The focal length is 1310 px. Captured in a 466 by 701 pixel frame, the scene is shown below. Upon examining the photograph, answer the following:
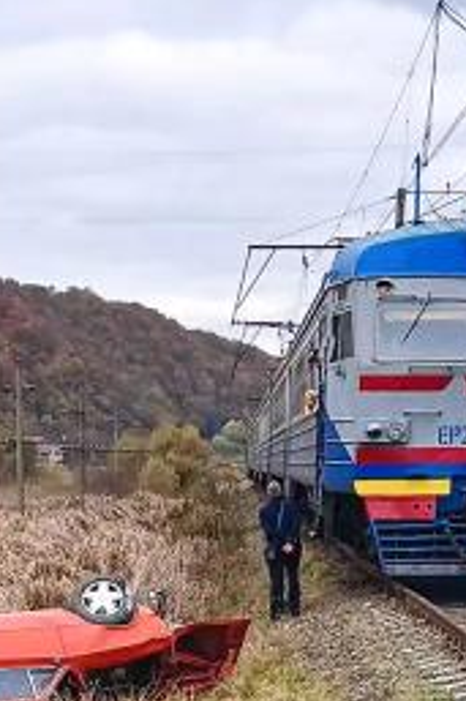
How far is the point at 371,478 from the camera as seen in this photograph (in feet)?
46.9

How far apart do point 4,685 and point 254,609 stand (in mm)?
7898

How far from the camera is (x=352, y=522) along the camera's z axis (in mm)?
17335

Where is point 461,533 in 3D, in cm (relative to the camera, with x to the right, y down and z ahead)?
(256, 205, 1470)

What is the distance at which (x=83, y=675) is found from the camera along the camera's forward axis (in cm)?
961

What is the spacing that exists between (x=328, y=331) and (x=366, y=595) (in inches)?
124

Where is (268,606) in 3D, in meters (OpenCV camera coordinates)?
(0.47, 3.32, 16.83)

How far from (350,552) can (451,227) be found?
5.25 m

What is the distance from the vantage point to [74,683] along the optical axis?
31.2ft

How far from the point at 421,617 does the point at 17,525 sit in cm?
2136

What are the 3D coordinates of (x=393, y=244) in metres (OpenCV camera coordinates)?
(1.73, -1.12, 14.55)

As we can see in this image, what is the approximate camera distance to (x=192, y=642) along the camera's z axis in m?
11.2

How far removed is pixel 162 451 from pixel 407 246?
156ft

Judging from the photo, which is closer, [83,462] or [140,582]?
[140,582]

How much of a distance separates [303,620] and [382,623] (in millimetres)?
1426

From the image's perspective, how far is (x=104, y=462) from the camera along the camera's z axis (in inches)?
2767

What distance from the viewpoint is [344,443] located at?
47.5 ft

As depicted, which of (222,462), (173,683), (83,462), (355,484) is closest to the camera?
(173,683)

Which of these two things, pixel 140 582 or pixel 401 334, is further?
pixel 140 582

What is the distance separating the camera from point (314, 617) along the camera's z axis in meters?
14.3

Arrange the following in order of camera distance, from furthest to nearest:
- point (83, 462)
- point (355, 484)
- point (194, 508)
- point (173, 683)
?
1. point (83, 462)
2. point (194, 508)
3. point (355, 484)
4. point (173, 683)

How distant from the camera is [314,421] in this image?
1604 cm
